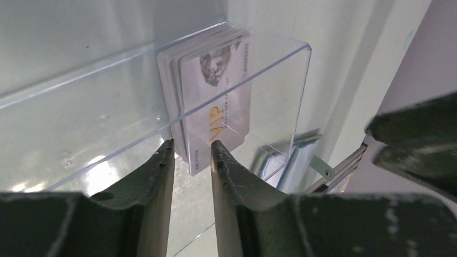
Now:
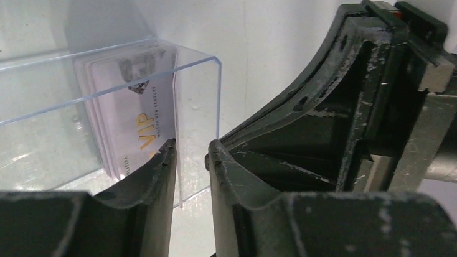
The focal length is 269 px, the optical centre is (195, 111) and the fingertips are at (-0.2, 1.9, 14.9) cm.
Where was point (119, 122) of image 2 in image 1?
[194, 115]
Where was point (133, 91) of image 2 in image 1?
[209, 84]
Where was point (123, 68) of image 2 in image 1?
[203, 62]
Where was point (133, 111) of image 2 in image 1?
[207, 104]
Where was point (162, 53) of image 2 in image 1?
[238, 45]
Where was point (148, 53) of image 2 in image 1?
[226, 46]
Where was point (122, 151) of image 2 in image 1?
[195, 144]
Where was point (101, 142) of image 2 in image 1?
[176, 134]
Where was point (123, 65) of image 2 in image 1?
[204, 59]
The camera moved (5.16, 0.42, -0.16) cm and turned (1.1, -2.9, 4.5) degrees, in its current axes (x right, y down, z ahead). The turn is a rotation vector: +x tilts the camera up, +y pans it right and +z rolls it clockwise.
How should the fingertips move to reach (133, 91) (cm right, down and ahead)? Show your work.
In image 1: (209, 84)
Lens distortion: small
With the camera's turn undone = (209, 84) rotated by (-1.1, 2.9, -4.5) degrees = (221, 88)
Parallax in x = 221 − 133 = 88 px
Pixels from centre = 221 − 195 = 26 px
Depth = (focal length × move right − pixels from centre × move ahead) ÷ parallax = (269 × 5.16 − 26 × (-0.16)) ÷ 88 = (1388.04 − (-4.16)) ÷ 88 = 1392.2 ÷ 88 = 15.8 cm
Right of the camera = (x − centre x) × depth ÷ focal length = (133 − 195) × 15.8 ÷ 269 = -3.6 cm
Down from the camera = (y − centre y) × depth ÷ focal length = (91 − 111) × 15.8 ÷ 269 = -1.2 cm
From the fingertips = (right, down, depth) − fingertips = (-3.6, -1.2, 15.8) − (-0.2, 1.9, 14.9) = (-3.4, -3.1, 0.9) cm
Is that point where the fingertips would close? no
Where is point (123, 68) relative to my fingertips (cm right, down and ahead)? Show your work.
In image 1: (203, 62)
Lens distortion: small
With the camera's turn undone = (203, 62) rotated by (-1.1, 2.9, -4.5) degrees = (213, 66)
Parallax in x = 213 − 123 = 90 px
Pixels from centre = 213 − 195 = 18 px
Depth = (focal length × move right − pixels from centre × move ahead) ÷ parallax = (269 × 5.16 − 18 × (-0.16)) ÷ 90 = (1388.04 − (-2.88)) ÷ 90 = 1390.92 ÷ 90 = 15.5 cm
Right of the camera = (x − centre x) × depth ÷ focal length = (123 − 195) × 15.5 ÷ 269 = -4.1 cm
Down from the camera = (y − centre y) × depth ÷ focal length = (68 − 111) × 15.5 ÷ 269 = -2.5 cm
From the fingertips = (right, down, depth) − fingertips = (-4.1, -2.5, 15.5) − (-0.2, 1.9, 14.9) = (-3.9, -4.4, 0.6) cm
Is that point where the fingertips would close? no
